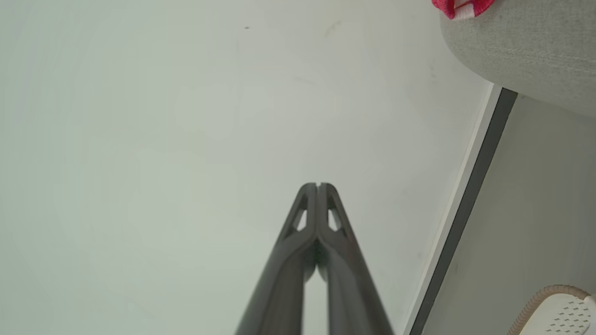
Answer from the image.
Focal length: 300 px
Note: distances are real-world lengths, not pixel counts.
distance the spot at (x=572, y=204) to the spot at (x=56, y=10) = 1.011 m.
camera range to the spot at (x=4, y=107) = 0.644 m.
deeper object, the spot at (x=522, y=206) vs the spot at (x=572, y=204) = The spot at (x=522, y=206).
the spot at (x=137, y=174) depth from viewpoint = 0.708 m.
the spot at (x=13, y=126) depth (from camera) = 0.661 m.
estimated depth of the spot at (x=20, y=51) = 0.599 m.
